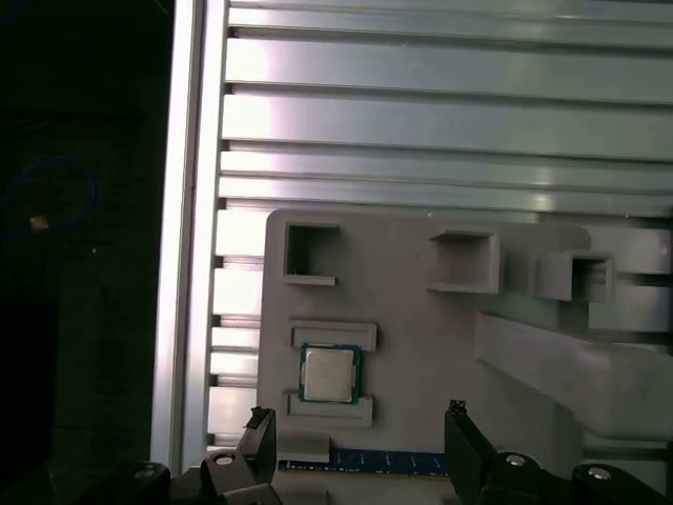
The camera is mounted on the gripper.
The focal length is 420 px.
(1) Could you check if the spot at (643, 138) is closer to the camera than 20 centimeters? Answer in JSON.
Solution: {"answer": false}
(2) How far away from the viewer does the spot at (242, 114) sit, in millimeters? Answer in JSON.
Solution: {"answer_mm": 283}
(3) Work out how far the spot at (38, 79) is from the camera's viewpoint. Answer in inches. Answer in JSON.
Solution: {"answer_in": 44.6}
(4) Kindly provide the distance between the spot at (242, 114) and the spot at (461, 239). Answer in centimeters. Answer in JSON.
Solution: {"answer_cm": 16.8}
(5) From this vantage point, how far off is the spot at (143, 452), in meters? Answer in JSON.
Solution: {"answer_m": 1.102}
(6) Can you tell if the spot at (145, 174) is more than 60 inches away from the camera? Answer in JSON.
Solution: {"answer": false}
